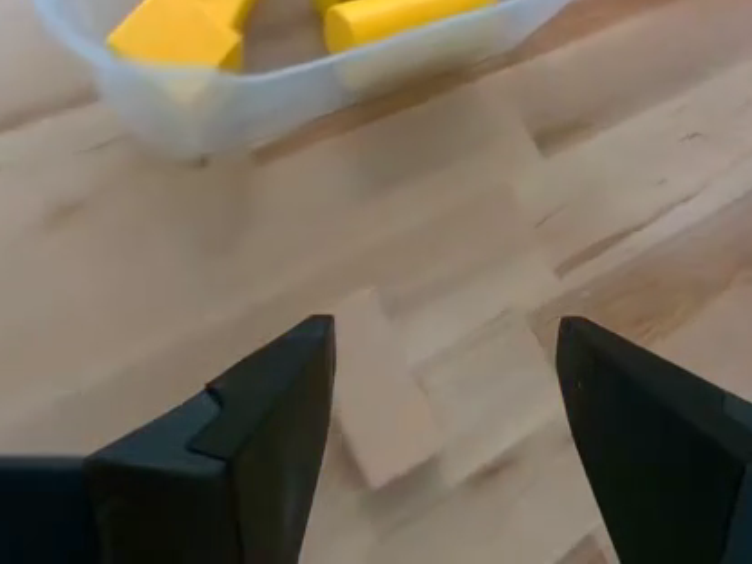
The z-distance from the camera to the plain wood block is 20.8 centimetres.
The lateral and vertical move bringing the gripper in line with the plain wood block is 1.7 centimetres left and 7.3 centimetres down.
